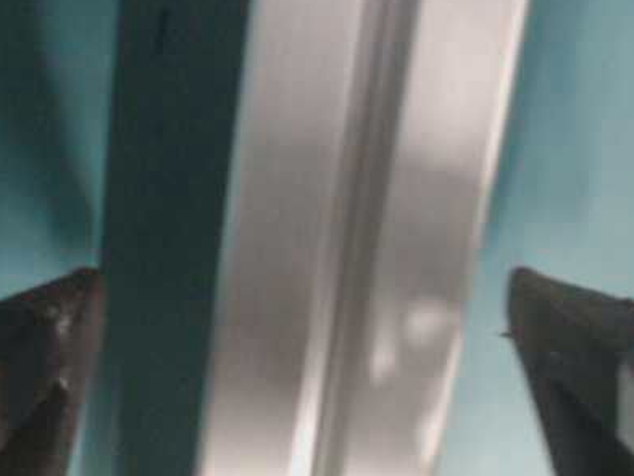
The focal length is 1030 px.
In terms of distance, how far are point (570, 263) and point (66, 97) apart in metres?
0.091

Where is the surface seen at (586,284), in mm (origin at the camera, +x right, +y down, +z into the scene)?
(48, 8, 183)

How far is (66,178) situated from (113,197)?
0.43 inches

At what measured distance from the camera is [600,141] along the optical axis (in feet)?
0.578

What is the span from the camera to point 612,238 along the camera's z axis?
7.11 inches

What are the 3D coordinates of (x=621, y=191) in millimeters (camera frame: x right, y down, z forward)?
(53, -8, 178)

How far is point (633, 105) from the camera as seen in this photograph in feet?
0.573

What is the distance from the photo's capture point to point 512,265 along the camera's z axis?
7.13 inches

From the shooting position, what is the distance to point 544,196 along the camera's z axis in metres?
0.178

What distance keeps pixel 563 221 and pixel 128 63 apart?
79 mm

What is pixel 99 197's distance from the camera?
0.175 m

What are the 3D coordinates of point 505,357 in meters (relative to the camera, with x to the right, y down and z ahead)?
(0.034, 0.022, 0.186)

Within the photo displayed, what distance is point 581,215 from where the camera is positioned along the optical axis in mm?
179

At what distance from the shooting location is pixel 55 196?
17.5cm

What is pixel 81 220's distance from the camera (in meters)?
0.176

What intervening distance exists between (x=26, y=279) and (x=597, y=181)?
0.330 feet
